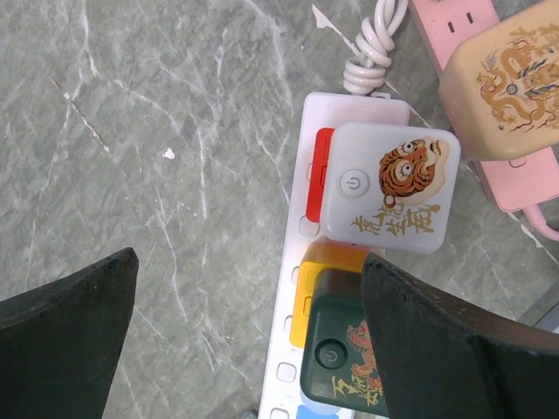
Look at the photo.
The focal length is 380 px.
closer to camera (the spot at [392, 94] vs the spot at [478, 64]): The spot at [478, 64]
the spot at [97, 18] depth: 354 millimetres
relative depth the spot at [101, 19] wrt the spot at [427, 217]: 186 millimetres
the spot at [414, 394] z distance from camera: 96 millimetres
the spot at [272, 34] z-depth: 321 millimetres
